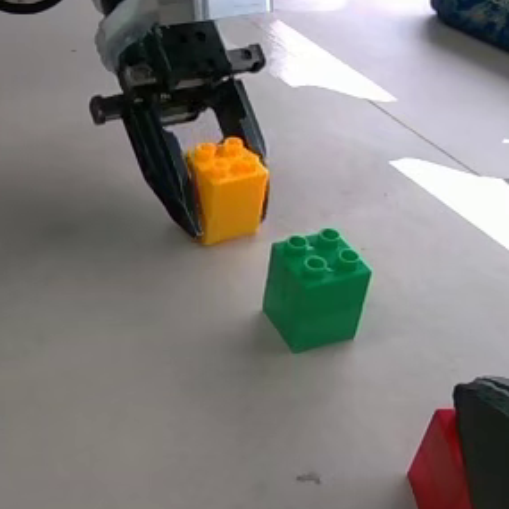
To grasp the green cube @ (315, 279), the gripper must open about 0.04 m.
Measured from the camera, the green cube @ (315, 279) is 0.28 m away.
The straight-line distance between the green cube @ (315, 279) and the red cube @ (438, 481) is 0.09 m.
